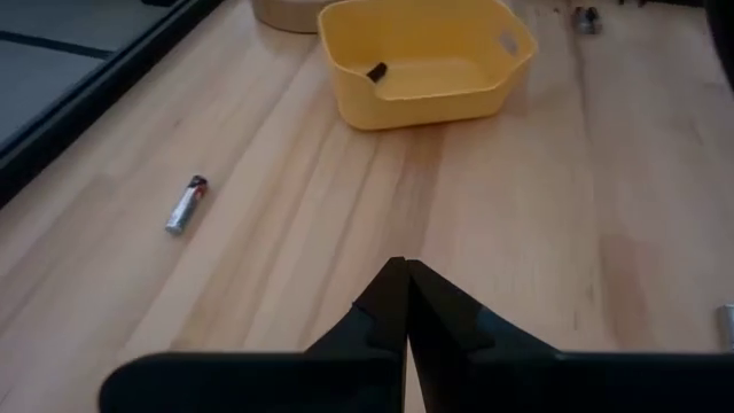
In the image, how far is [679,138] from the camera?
0.982 feet

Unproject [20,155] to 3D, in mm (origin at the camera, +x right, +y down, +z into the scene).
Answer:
(-235, -37, 248)

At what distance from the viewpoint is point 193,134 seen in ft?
0.94

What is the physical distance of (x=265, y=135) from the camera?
0.29 m

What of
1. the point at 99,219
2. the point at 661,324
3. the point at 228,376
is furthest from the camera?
the point at 99,219

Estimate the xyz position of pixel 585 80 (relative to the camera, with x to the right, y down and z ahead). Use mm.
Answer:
(201, -120, 342)

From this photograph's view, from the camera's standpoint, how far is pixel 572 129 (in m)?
0.30

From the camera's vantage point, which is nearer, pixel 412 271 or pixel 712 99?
pixel 412 271

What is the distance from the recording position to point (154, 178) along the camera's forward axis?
260 mm

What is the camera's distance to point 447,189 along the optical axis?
0.858 feet

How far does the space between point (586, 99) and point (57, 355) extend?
0.41 metres

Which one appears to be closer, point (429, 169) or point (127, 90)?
point (429, 169)

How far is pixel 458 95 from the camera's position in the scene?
0.890ft

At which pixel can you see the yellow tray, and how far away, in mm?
(424, 63), 345 mm

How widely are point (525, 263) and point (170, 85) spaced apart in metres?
0.32

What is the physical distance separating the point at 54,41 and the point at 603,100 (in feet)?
7.86

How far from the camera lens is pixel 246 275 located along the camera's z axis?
21.8cm

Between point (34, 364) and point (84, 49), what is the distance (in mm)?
2161

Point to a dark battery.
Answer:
[375, 70]
